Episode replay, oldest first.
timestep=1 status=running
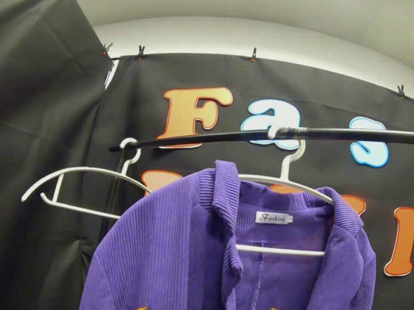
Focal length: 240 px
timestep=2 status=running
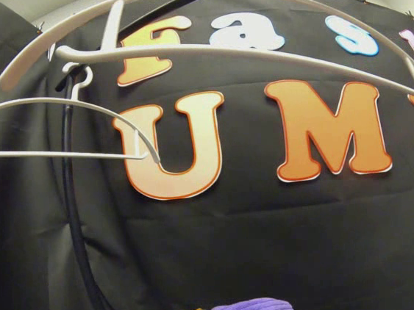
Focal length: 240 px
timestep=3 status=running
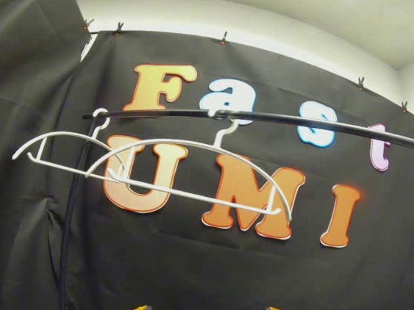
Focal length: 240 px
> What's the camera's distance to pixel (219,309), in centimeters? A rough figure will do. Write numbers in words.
seventy-four centimetres
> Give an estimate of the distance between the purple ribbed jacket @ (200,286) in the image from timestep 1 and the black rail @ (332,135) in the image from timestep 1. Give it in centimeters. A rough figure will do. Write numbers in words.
twenty-seven centimetres
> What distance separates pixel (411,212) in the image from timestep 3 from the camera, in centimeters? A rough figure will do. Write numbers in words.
seventy centimetres
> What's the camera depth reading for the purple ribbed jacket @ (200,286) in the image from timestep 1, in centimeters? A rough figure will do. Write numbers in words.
twenty-one centimetres
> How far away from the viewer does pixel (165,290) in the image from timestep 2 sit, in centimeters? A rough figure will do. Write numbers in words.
sixty-three centimetres
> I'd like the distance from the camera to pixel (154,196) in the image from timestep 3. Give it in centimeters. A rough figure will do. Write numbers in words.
eighty-eight centimetres
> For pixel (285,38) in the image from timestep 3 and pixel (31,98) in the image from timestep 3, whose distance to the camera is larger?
pixel (285,38) in the image from timestep 3
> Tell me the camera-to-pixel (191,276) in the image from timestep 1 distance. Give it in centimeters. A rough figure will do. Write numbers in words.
twenty-one centimetres
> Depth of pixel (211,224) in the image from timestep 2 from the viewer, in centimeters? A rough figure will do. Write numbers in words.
sixty-two centimetres
